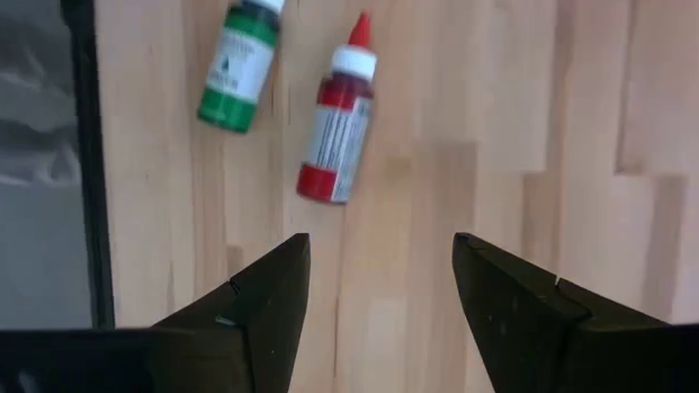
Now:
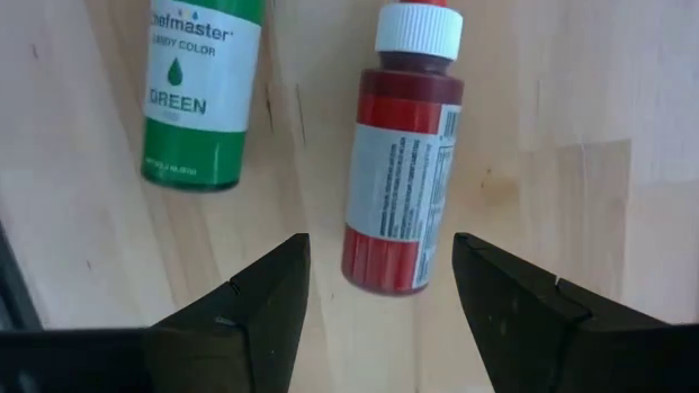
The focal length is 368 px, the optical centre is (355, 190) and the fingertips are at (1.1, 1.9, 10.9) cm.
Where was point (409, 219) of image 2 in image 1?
[332, 158]
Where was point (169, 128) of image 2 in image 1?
[217, 92]
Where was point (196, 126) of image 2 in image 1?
[231, 93]
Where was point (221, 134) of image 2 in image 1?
[242, 100]
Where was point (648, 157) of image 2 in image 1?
[489, 154]
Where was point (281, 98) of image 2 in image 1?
[280, 94]
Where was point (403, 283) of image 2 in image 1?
[325, 194]
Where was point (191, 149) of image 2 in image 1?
[226, 104]
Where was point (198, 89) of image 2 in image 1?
[235, 74]
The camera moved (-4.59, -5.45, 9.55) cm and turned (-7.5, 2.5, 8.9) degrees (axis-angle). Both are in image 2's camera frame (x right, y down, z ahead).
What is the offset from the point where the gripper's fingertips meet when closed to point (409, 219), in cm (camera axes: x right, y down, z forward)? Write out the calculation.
Match in image 1: (332, 158)
Lens distortion: small
With the camera's turn undone = (332, 158) rotated by (7.5, -2.5, -8.9) degrees = (307, 114)
Disparity in y = 114 - 219 = -105 px
Pixels from centre = 114 - 190 = -76 px
Depth = (focal length * move down - pixels from centre * move ahead) / disparity = (368 * (-5.45) - (-76) * 9.55) / (-105) = (-2005.6 - (-725.8)) / (-105) = -1279.8 / (-105) = 12.2 cm
Right of the camera = (x - centre x) * depth / focal length = (409 - 355) * 12.2 / 368 = 1.8 cm
Down from the camera = (y - centre y) * depth / focal length = (219 - 190) * 12.2 / 368 = 1.0 cm
Offset = (right, down, depth) - fingertips = (1.8, 1.0, 12.2) - (1.1, 1.9, 10.9) = (0.7, -0.9, 1.3) cm
Is that point where the fingertips would close? no
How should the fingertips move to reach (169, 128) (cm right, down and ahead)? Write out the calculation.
Match in image 1: (217, 92)
Lens distortion: small
With the camera's turn undone = (217, 92) rotated by (7.5, -2.5, -8.9) degrees = (174, 62)
Disparity in y = 62 - 128 = -66 px
Pixels from centre = 62 - 190 = -128 px
Depth = (focal length * move down - pixels from centre * move ahead) / disparity = (368 * (-5.45) - (-128) * 9.55) / (-66) = (-2005.6 - (-1222.4)) / (-66) = -783.2 / (-66) = 11.9 cm
Right of the camera = (x - centre x) * depth / focal length = (169 - 355) * 11.9 / 368 = -6.0 cm
Down from the camera = (y - centre y) * depth / focal length = (128 - 190) * 11.9 / 368 = -2.0 cm
Offset = (right, down, depth) - fingertips = (-6.0, -2.0, 11.9) - (1.1, 1.9, 10.9) = (-7.1, -3.9, 1.0) cm
Is that point where the fingertips would close? no
